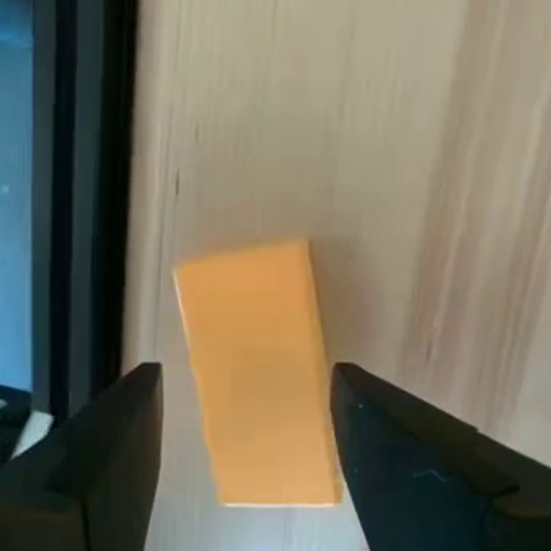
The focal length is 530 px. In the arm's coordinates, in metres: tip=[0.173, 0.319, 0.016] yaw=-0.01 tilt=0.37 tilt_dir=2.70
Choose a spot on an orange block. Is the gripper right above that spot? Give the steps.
Orange block: pixel (251, 374)
Spot straight below the gripper: (264, 368)
Error right in the image ≈ -0.003 m
Error up in the image ≈ -0.001 m
Image right, in the arm's axes = (cos(yaw), sin(yaw)) = (cos(-0.01), sin(-0.01)) = (1.000, -0.010)
Image up, in the arm's axes = (-sin(yaw), cos(yaw)) = (0.010, 1.000)
Move = error right × image right + error up × image up = -0.003 × (1.000, -0.010) + (-0.001) × (0.010, 1.000) = (-0.003, -0.001) m
Target = tip + move = (0.173, 0.319) + (-0.003, -0.001) = (0.170, 0.318) m
Length of the move = √((-0.003)² + (-0.001)²) = 0.003 m
Lined up (within 0.02 m)? 0.003 < 0.02, so yes
